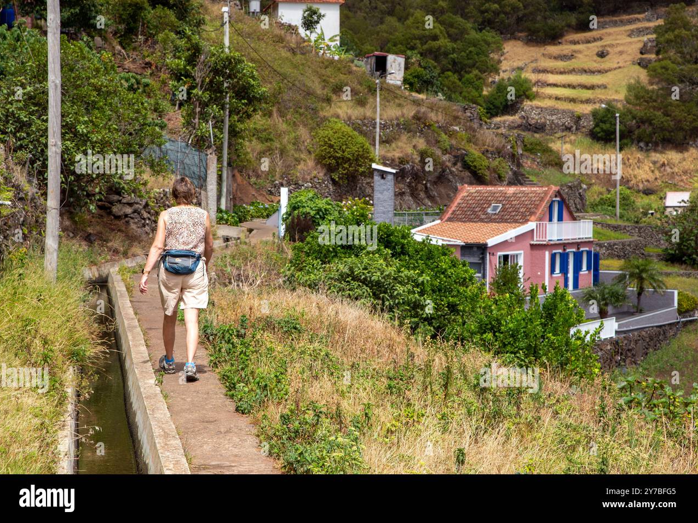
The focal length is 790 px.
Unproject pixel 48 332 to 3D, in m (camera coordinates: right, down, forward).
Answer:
(-3.44, 0.81, 8.99)

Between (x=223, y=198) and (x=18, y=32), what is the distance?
11298 millimetres

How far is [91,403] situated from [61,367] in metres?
0.51

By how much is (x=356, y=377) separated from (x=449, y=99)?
62.0 m

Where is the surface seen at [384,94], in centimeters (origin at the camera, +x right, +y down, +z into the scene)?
(253, -1186, 5588)

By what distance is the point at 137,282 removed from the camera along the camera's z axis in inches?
638

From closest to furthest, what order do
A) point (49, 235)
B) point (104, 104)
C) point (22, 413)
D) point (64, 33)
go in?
point (22, 413) → point (49, 235) → point (104, 104) → point (64, 33)

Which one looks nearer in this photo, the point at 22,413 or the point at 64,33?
the point at 22,413

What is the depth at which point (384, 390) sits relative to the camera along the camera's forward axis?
788 cm

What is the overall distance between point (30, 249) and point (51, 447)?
31.0 feet

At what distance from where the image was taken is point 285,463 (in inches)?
222

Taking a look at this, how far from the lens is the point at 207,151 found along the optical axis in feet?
105

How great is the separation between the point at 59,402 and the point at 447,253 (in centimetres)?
1327

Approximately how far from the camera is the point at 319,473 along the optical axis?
5289 millimetres

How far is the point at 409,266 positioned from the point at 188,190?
11.1m

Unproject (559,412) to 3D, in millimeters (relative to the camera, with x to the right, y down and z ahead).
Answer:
(2225, 1598, 8293)

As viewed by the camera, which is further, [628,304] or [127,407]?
[628,304]

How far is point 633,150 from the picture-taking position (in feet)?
246

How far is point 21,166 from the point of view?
1855 cm

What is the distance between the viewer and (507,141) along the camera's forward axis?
59177mm

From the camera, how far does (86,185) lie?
68.3 ft

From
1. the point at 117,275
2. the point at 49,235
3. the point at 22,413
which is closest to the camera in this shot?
the point at 22,413

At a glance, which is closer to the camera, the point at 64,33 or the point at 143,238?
the point at 143,238
